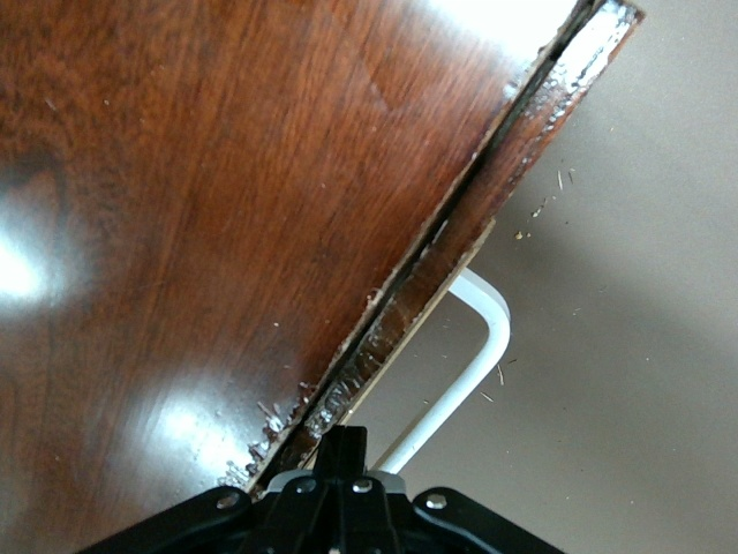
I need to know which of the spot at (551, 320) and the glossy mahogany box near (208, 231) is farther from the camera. spot at (551, 320)
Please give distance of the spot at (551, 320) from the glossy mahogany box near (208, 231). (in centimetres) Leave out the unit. 25.4
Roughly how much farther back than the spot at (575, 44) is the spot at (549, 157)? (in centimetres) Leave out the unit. 19.0
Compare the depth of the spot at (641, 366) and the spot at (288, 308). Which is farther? spot at (641, 366)
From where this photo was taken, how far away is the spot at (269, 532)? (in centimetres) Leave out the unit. 9.2
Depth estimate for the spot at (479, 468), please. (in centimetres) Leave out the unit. 36.0
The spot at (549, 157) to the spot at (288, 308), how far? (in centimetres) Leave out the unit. 22.3
